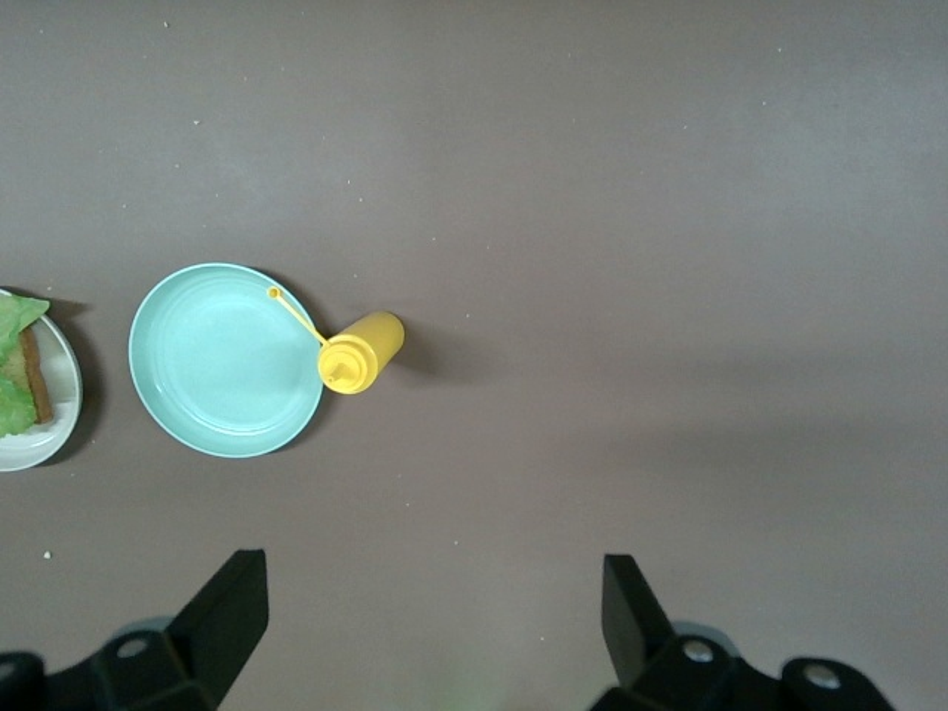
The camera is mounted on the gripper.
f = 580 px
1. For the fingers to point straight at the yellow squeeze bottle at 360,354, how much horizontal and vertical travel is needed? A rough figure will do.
Left: 0.07 m, then up: 0.03 m
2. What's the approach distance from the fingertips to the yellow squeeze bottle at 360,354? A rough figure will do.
0.27 m
